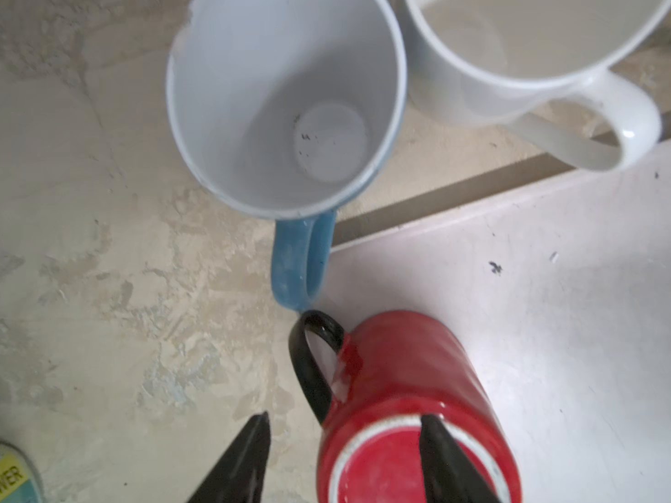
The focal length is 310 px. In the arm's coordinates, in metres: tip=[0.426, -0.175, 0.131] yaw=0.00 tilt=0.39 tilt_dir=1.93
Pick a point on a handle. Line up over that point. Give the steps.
Handle: pixel (314, 322)
Going straight down, the gripper lands at: (370, 293)
Offset right in the picture ≈ -0.034 m
Offset up in the picture ≈ -0.016 m
Picture right, in the arm's axes = (cos(yaw), sin(yaw)) = (cos(0.00), sin(0.00)) = (1.000, 0.000)
Picture up, in the arm's axes = (-sin(yaw), cos(yaw)) = (0.000, 1.000)
Move = offset right * picture right + offset up * picture up = -0.034 * (1.000, 0.000) + (-0.016) * (0.000, 1.000) = (-0.034, -0.016) m
Target = tip + move = (0.426, -0.175) + (-0.034, -0.016) = (0.392, -0.191) m
Distance to move = sqrt((-0.034)^2 + (-0.016)^2) = 0.038 m
Lined up before the move (within 0.02 m)? 0.038 >= 0.02, so no
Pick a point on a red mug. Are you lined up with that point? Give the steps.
Red mug: pixel (406, 375)
Going straight down, the gripper lands at: (370, 293)
Offset right in the picture ≈ 0.020 m
Offset up in the picture ≈ -0.014 m
Picture right, in the arm's axes = (cos(yaw), sin(yaw)) = (cos(0.00), sin(0.00)) = (1.000, 0.000)
Picture up, in the arm's axes = (-sin(yaw), cos(yaw)) = (0.000, 1.000)
Move = offset right * picture right + offset up * picture up = 0.020 * (1.000, 0.000) + (-0.014) * (0.000, 1.000) = (0.020, -0.014) m
Target = tip + move = (0.426, -0.175) + (0.020, -0.014) = (0.446, -0.189) m
Distance to move = sqrt(0.020^2 + (-0.014)^2) = 0.024 m
Lined up (within 0.02 m)? 0.024 >= 0.02, so no
